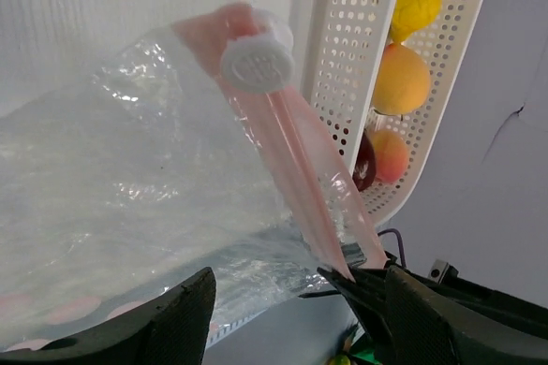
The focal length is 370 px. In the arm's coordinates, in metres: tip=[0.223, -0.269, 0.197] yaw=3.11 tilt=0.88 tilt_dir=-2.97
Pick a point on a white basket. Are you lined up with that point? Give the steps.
White basket: at (357, 23)
Spot straight below the gripper: (83, 132)
Offset right in the picture ≈ 0.241 m
Offset up in the picture ≈ 0.028 m
Picture right, in the arm's axes = (cos(yaw), sin(yaw)) = (cos(3.11), sin(3.11)) = (-1.000, 0.032)
Picture up, in the arm's axes = (-sin(yaw), cos(yaw)) = (-0.032, -1.000)
Move = offset right × picture right + offset up × picture up = 0.241 × (-1.000, 0.032) + 0.028 × (-0.032, -1.000) = (-0.242, -0.020) m
Target = tip + move = (0.223, -0.269) + (-0.242, -0.020) = (-0.019, -0.289) m
Distance to move = √((-0.242)² + (-0.020)²) = 0.243 m
Lined up (within 0.02 m)? 0.243 ≥ 0.02, so no
